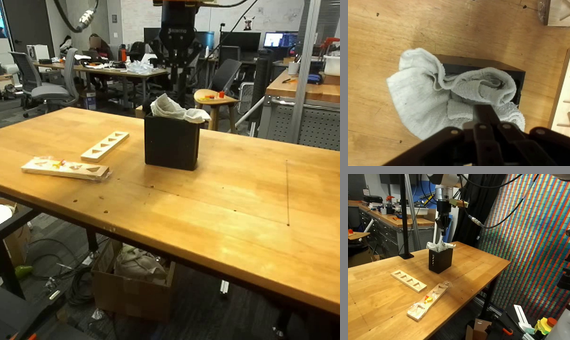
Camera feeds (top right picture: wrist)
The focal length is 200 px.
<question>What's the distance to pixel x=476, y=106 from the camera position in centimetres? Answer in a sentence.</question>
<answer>Pixel x=476, y=106 has a depth from the camera of 16.4 cm.</answer>
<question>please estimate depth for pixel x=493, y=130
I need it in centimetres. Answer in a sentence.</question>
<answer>Along the camera's viewing axis, pixel x=493, y=130 is 12.4 cm out.</answer>
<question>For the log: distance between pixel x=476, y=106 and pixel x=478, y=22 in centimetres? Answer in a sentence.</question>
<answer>The 3D distance between pixel x=476, y=106 and pixel x=478, y=22 comes to 23.7 cm.</answer>
